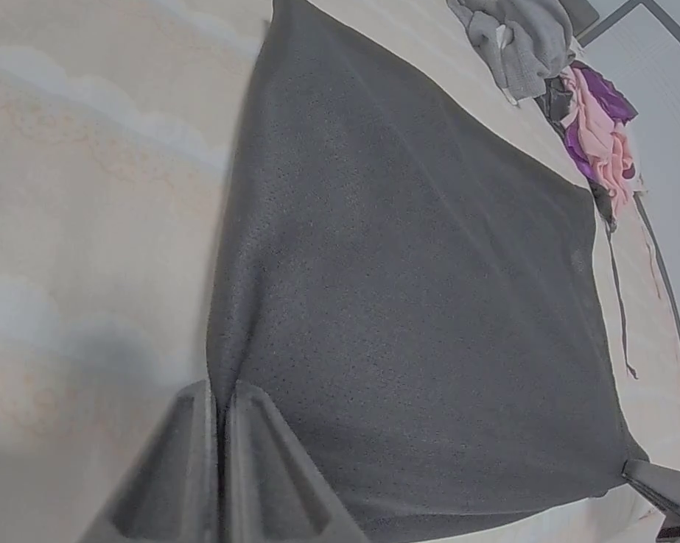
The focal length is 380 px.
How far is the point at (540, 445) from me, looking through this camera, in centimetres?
20.9 centimetres
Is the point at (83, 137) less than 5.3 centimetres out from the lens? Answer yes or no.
no
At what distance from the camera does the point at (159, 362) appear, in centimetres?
9.5 centimetres
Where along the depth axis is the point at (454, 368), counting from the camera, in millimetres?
166 millimetres
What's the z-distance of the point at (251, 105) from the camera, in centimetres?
14.4 centimetres
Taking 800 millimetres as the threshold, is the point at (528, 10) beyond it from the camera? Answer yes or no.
no
